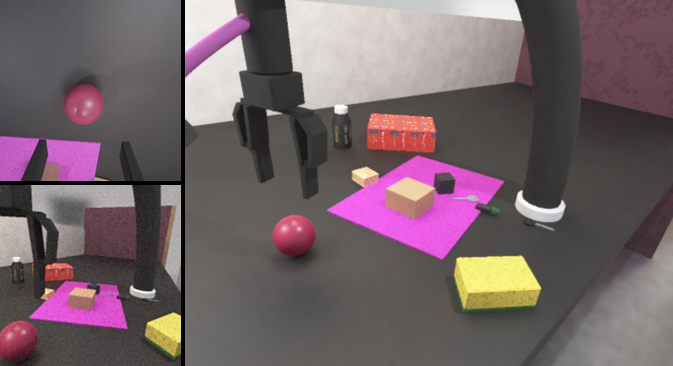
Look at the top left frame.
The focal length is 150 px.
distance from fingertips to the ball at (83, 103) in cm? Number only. 5.5
